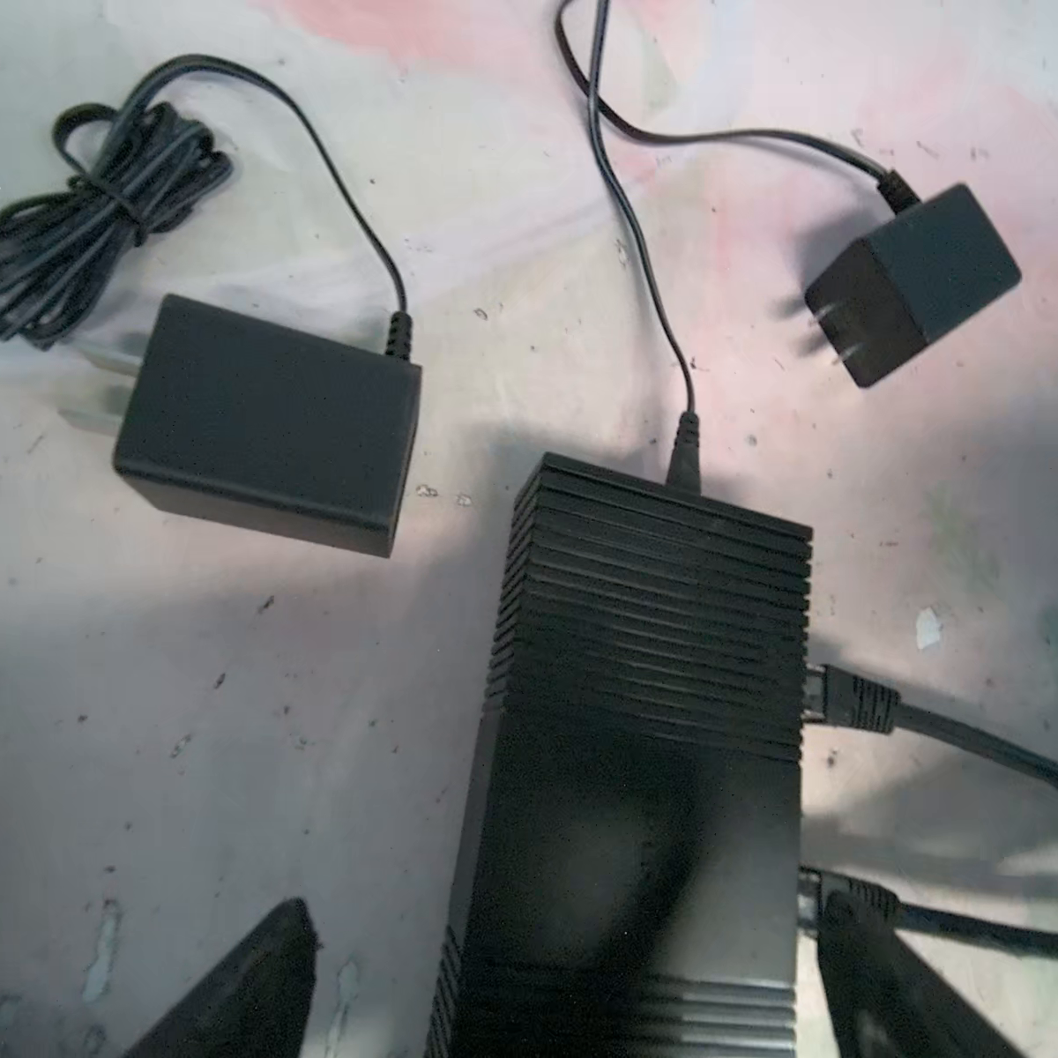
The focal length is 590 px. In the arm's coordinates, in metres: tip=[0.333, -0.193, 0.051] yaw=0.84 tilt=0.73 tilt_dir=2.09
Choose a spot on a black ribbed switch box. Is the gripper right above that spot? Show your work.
Black ribbed switch box: pixel (622, 897)
Spot straight below the gripper: (535, 896)
Error right in the picture: about 0.016 m
Error up in the picture: about -0.002 m
Picture right, in the arm's axes = (cos(yaw), sin(yaw)) = (cos(0.84), sin(0.84)) = (0.667, 0.745)
Picture up, in the arm's axes = (-sin(yaw), cos(yaw)) = (-0.745, 0.667)
Move = error right * picture right + error up * picture up = 0.016 * (0.667, 0.745) + (-0.002) * (-0.745, 0.667) = (0.012, 0.011) m
Target = tip + move = (0.333, -0.193) + (0.012, 0.011) = (0.345, -0.182) m
Distance to move = sqrt(0.012^2 + 0.011^2) = 0.016 m
Lined up (within 0.02 m)? 0.016 < 0.02, so yes
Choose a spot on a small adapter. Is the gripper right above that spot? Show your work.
Small adapter: pixel (911, 280)
Spot straight below the gripper: (535, 896)
Error right in the picture: about 0.106 m
Error up in the picture: about 0.139 m
Picture right, in the arm's axes = (cos(yaw), sin(yaw)) = (cos(0.84), sin(0.84)) = (0.667, 0.745)
Picture up, in the arm's axes = (-sin(yaw), cos(yaw)) = (-0.745, 0.667)
Move = error right * picture right + error up * picture up = 0.106 * (0.667, 0.745) + 0.139 * (-0.745, 0.667) = (-0.033, 0.172) m
Target = tip + move = (0.333, -0.193) + (-0.033, 0.172) = (0.300, -0.021) m
Distance to move = sqrt((-0.033)^2 + 0.172^2) = 0.175 m
Lined up (within 0.02 m)? 0.175 >= 0.02, so no
